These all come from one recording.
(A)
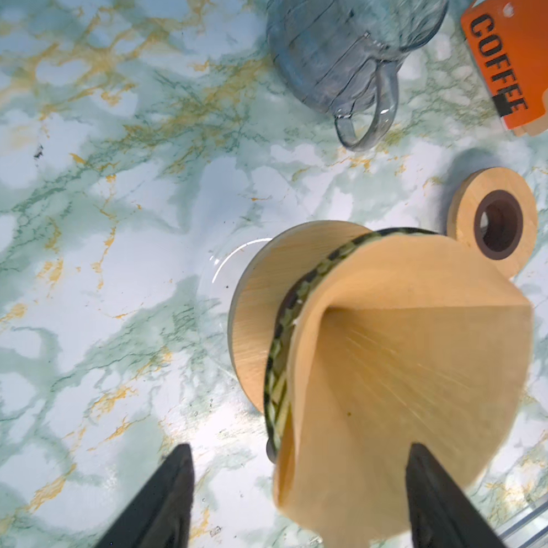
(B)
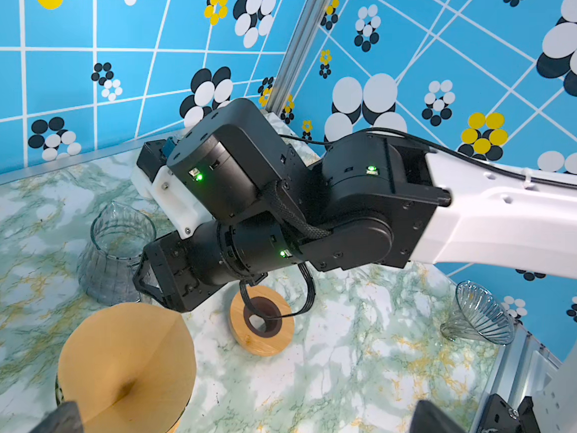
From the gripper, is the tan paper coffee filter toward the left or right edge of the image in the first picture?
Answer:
right
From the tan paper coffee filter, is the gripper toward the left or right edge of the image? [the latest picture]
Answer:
right
